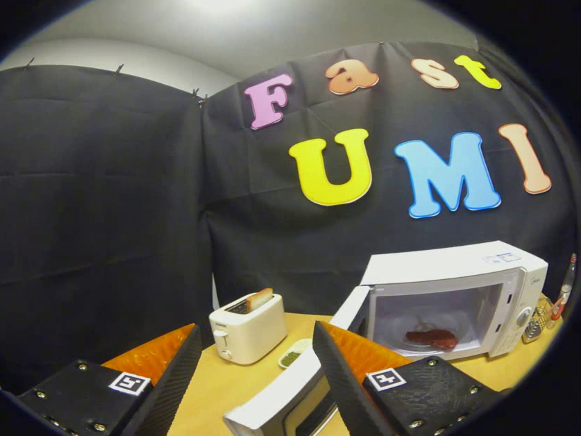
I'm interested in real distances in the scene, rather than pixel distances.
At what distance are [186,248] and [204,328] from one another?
41.5 centimetres

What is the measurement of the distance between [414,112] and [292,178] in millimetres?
566

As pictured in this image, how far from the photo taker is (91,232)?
514 millimetres

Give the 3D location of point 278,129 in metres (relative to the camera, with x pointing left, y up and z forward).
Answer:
(0.038, 0.430, 0.896)

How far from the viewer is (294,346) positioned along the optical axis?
509mm

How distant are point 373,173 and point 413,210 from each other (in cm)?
19.3

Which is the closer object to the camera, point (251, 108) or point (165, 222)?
point (165, 222)

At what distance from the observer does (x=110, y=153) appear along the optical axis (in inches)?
23.34

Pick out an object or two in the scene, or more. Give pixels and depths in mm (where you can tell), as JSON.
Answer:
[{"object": "white microwave", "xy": [473, 284]}, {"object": "white toaster", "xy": [248, 328], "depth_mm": 431}, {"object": "jar", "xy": [534, 328]}]

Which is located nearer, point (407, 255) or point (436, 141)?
point (407, 255)

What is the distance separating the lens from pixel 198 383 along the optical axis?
1.138 ft

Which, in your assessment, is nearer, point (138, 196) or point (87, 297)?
point (87, 297)

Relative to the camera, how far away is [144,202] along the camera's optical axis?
0.708m

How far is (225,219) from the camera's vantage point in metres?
0.954

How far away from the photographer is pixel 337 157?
2.597 ft

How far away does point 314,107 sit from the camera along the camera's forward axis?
0.835m

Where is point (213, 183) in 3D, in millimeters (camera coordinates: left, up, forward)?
(341, 183, 973)

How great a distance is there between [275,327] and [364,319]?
0.307 meters
